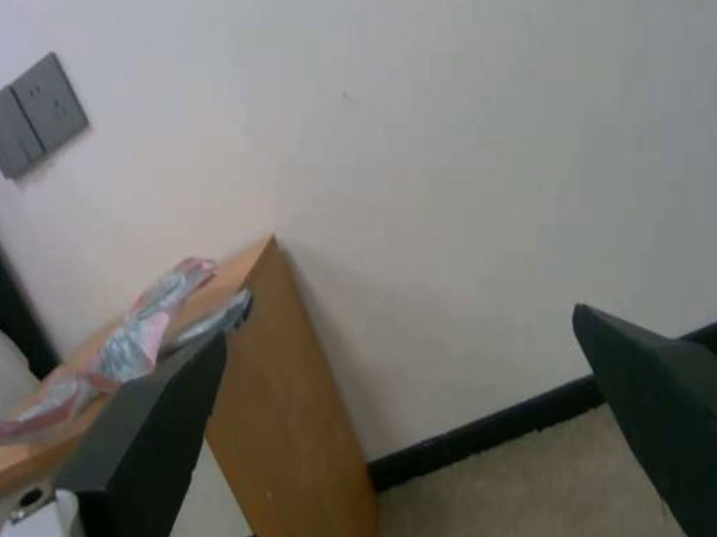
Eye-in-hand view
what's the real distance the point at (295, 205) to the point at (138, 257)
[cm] about 28.9 centimetres
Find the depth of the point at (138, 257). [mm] about 752 millimetres
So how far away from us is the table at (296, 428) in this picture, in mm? about 603 millimetres
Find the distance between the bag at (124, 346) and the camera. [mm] about 457 millimetres
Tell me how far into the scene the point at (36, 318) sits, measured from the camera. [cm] about 80.1 centimetres
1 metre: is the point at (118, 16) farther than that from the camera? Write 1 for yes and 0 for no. 0
